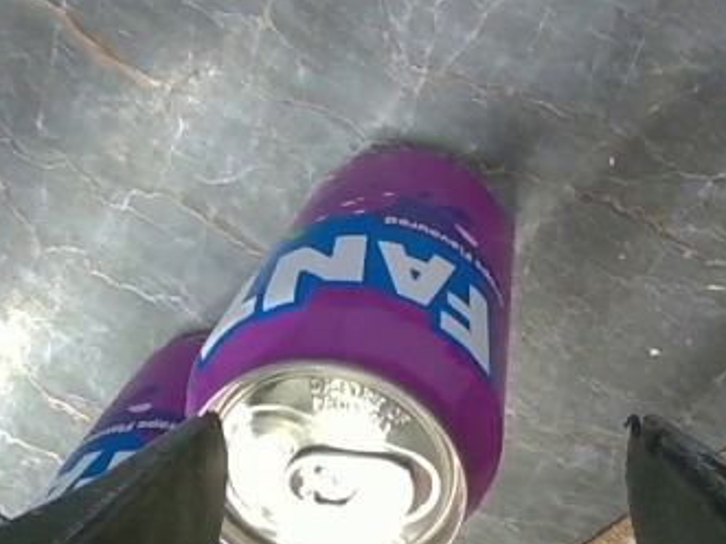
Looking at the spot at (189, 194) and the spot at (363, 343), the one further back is the spot at (189, 194).
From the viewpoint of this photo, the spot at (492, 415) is 0.161m away.
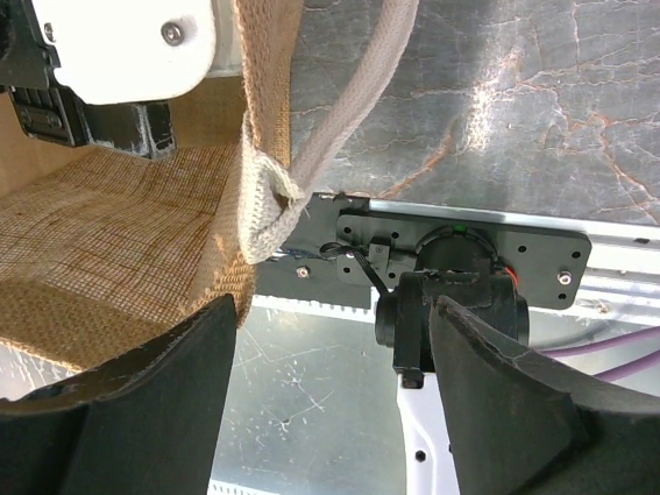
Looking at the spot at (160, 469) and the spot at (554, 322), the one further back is the spot at (554, 322).
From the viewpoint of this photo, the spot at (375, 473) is 0.553m away.
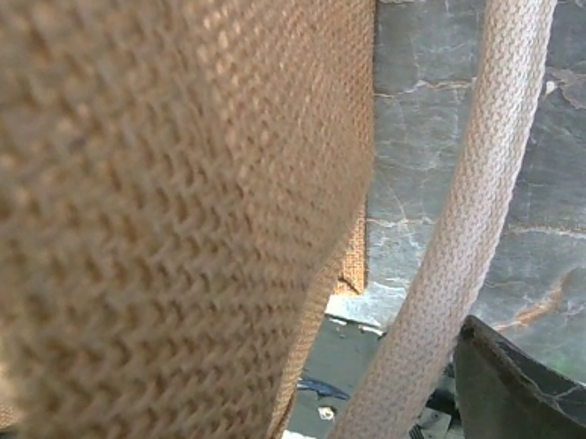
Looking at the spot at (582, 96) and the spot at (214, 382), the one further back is the spot at (582, 96).
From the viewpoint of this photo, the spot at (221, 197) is 0.088m away.
